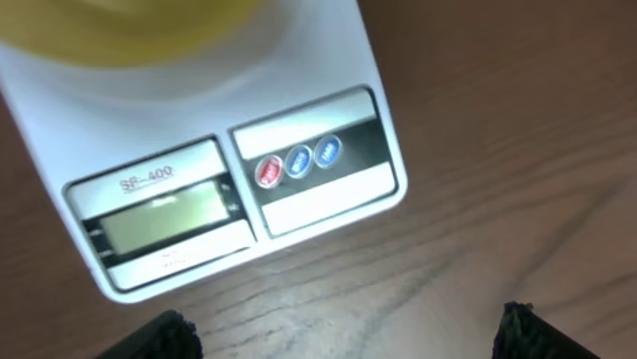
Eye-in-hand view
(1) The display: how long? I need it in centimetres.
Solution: Around 5.1cm
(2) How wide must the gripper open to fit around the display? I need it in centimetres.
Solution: Around 1.8cm
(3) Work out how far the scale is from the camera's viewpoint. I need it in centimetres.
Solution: Around 19.6cm
